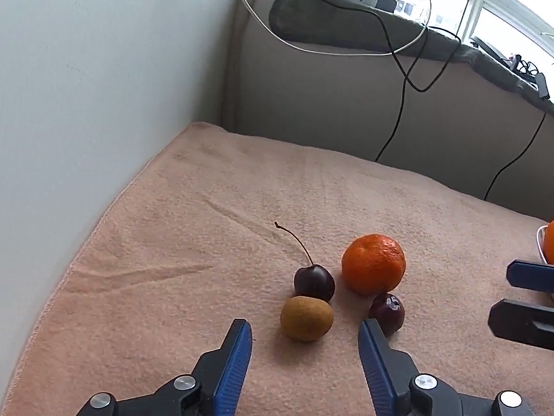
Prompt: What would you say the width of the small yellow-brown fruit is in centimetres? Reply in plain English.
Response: About 2.7 centimeters.

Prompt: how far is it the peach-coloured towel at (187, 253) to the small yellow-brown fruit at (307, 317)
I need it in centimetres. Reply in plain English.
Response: 8.8 centimeters

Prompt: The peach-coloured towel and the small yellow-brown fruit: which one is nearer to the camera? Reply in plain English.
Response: The small yellow-brown fruit, by the look of it.

